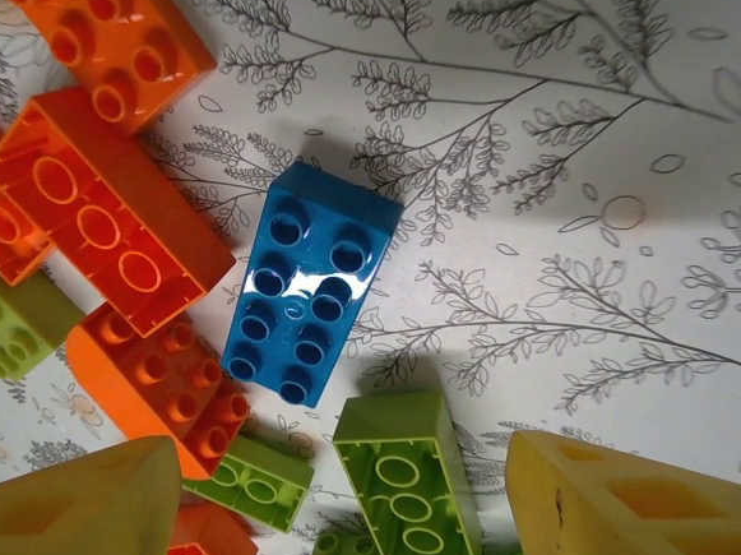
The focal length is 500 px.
<question>How far does the orange brick at column 110, row 23 sit from the gripper fingertips (meters)? Tell me briefly.</question>
<answer>Something like 0.111 meters.</answer>
<question>Where is the green lego at column 19, row 323 left-right relative to the gripper fingers, and how far (meters)? Tell me briefly.</question>
<answer>0.107 meters left, roughly.</answer>
<question>would 0.1 meters of forward travel leave the gripper short of the green brick at column 260, row 482</question>
<answer>no</answer>
